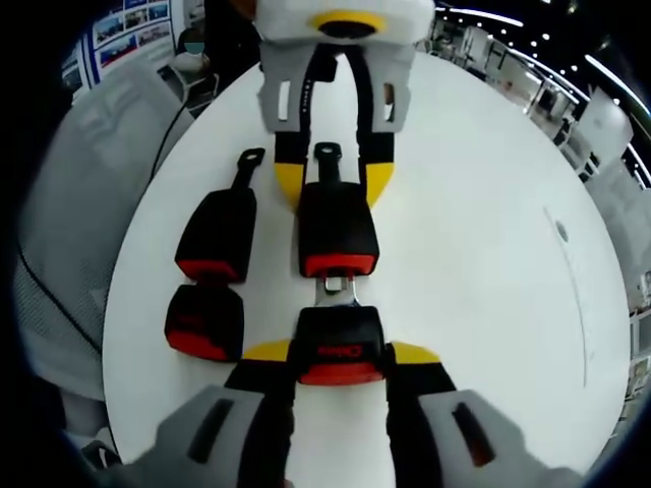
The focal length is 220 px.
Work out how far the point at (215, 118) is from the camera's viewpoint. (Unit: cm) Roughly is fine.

27 centimetres

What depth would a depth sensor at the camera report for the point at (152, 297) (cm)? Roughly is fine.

13 centimetres

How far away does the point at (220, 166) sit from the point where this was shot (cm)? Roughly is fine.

21 centimetres

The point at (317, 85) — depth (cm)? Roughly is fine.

33 centimetres

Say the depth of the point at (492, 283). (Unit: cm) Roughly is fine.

15 centimetres

